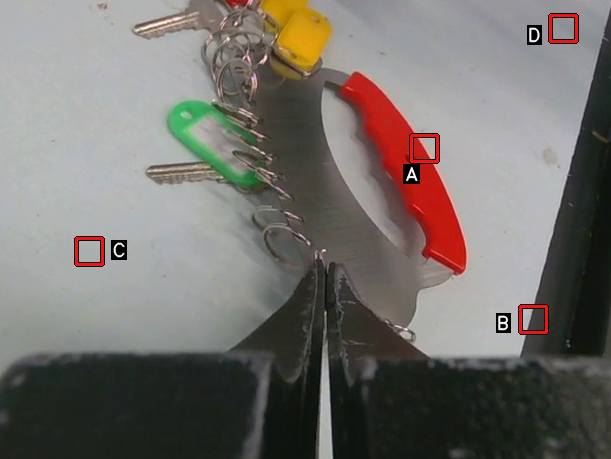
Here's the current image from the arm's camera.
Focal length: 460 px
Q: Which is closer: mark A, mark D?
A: mark A
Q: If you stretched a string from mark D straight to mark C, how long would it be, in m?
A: 0.372 meters
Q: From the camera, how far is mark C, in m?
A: 0.164 meters
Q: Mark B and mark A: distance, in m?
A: 0.101 meters
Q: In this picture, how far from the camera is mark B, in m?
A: 0.224 meters
